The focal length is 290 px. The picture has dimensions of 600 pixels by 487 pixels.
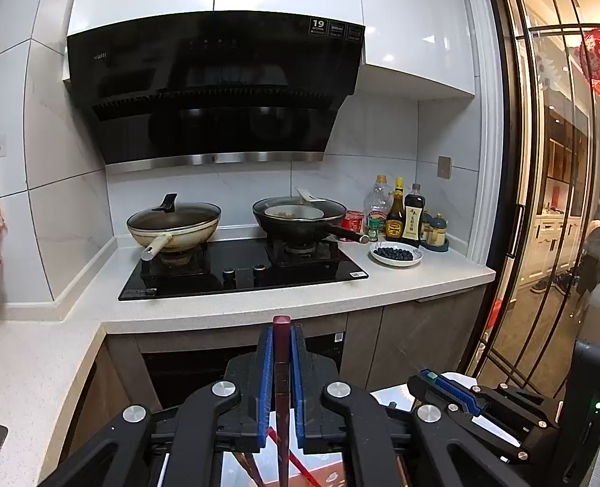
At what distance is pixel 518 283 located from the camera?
89.3 centimetres

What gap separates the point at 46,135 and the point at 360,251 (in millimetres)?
1124

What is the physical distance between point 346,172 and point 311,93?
0.49 meters

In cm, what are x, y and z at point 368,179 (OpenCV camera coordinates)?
(32.1, -29.9, 132.8)

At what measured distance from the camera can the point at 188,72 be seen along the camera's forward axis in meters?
0.68

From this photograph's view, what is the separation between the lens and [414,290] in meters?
0.83

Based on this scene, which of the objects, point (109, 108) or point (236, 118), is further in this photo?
point (236, 118)

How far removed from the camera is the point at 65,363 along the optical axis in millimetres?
431

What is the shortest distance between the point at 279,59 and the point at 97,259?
2.935 ft

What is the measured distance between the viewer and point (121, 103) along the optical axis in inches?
28.12

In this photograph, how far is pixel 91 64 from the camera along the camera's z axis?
0.56 m

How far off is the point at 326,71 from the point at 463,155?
2.210ft

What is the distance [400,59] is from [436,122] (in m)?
0.49

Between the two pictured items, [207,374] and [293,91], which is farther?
[293,91]

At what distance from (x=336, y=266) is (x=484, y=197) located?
0.65 m

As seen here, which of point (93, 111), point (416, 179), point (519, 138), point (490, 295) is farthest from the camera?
point (416, 179)

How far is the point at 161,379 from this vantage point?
2.357 ft

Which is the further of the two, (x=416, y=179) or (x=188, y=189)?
(x=416, y=179)

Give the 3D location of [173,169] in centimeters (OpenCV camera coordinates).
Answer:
(-50.5, -30.3, 107.2)

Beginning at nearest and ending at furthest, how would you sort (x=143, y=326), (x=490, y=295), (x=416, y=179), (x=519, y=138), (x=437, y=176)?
(x=143, y=326)
(x=519, y=138)
(x=490, y=295)
(x=437, y=176)
(x=416, y=179)

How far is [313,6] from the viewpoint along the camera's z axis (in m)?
0.66

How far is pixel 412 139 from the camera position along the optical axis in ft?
4.35

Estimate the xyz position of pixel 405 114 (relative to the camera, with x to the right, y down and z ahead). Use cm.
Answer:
(52.2, -63.5, 127.5)
